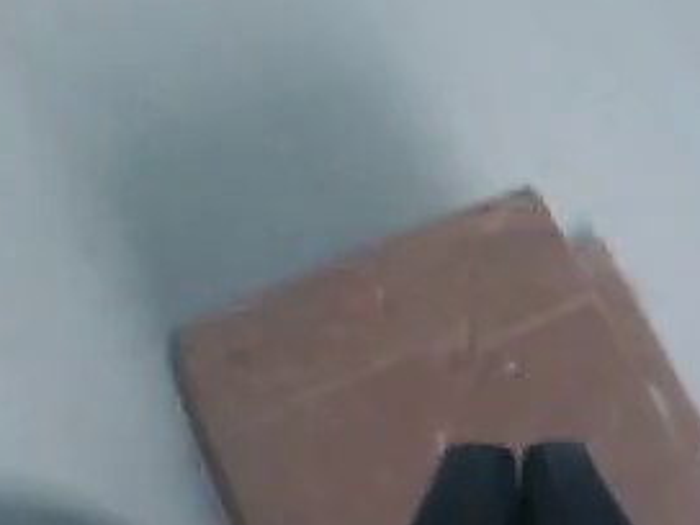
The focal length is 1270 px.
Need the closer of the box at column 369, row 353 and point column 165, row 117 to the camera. The nearer one is the box at column 369, row 353.
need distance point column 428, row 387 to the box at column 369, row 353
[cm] Around 2.3 cm, point to point.
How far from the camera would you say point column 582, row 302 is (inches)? Roughly 17.2 in.
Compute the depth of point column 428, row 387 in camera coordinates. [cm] It's 42.4 cm away.
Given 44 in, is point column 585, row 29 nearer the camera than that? yes
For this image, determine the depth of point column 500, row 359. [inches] The depth is 16.8 in.
